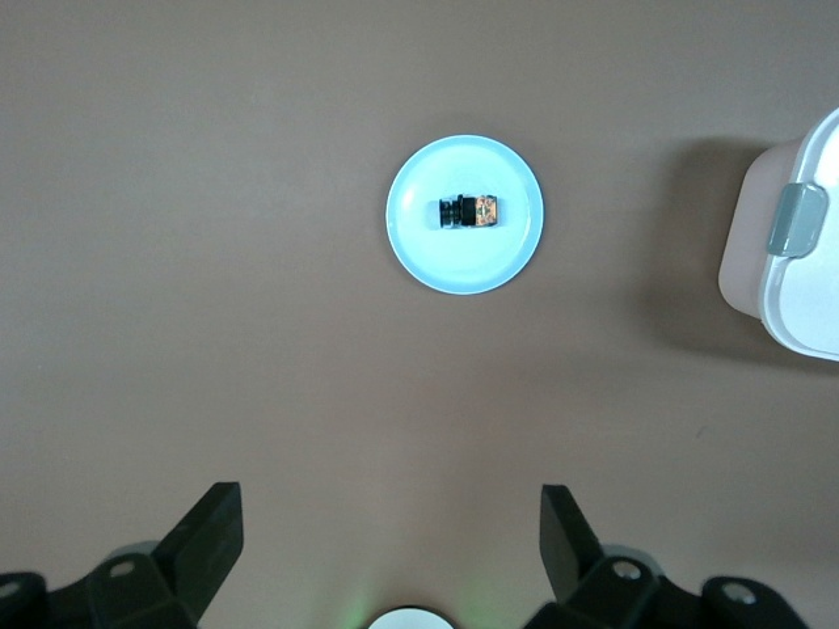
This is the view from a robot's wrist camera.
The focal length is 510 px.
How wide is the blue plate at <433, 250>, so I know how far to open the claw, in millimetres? approx. 187 millimetres
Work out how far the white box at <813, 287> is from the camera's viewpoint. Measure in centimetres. approx. 46.5 centimetres
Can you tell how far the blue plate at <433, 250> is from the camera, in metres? approx. 0.622 metres
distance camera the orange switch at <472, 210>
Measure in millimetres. approx. 586 millimetres
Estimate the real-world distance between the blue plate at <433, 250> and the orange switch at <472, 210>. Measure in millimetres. approx. 71 millimetres
